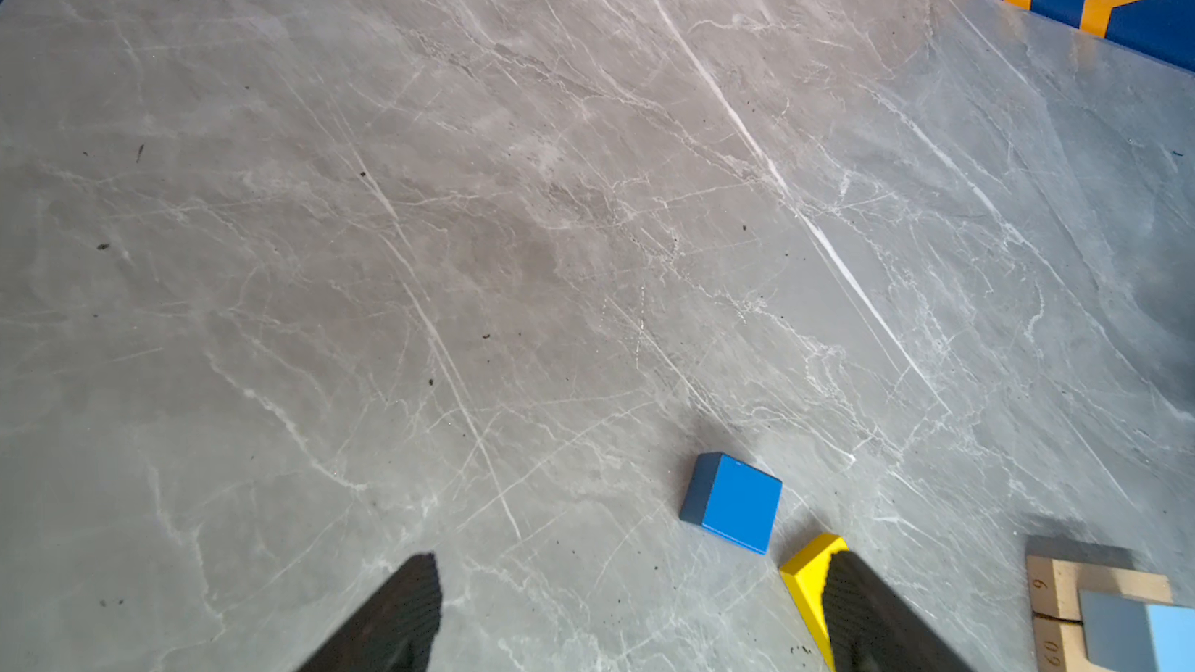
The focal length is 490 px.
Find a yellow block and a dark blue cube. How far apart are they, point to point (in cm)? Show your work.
Yellow block: at (804, 573), depth ≈ 21.6 cm
Dark blue cube: at (735, 494), depth ≈ 20.4 cm
Gap across the image ≈ 5.0 cm
Depth gap = 21.6 − 20.4 = 1.2 cm
Straight-line distance = √(gap across the image² + depth gap²) = √(5.0² + 1.2²) = 5.1 cm
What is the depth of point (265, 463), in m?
0.20
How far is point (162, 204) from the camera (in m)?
0.21
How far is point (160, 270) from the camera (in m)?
0.21
